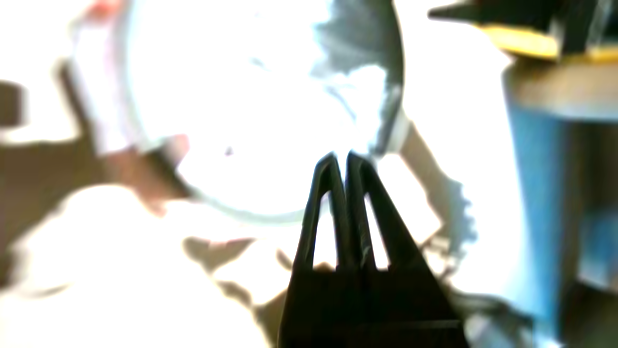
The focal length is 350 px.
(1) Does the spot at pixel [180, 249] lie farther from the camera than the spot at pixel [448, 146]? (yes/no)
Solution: no
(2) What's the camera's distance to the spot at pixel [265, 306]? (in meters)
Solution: around 0.654 m
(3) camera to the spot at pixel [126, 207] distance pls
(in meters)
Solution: around 0.525 m
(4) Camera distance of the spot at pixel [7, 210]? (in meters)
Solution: around 0.450 m
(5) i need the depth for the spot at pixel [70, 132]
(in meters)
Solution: around 0.472 m
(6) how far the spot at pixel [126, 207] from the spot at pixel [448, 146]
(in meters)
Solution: around 0.734 m
